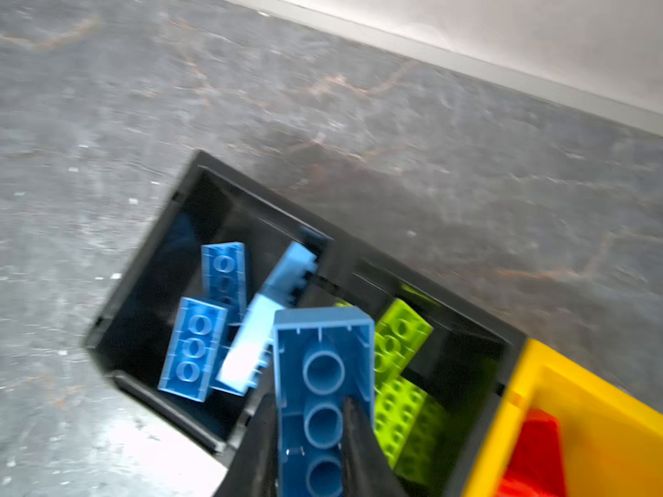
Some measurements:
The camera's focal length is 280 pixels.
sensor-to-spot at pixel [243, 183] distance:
182 mm
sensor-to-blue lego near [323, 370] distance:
84 mm
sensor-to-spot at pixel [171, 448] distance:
229 mm
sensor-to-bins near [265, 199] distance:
181 mm
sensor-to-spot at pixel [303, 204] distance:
263 mm
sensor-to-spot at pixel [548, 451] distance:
215 mm
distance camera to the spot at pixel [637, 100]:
292 mm
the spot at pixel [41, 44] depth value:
279 mm
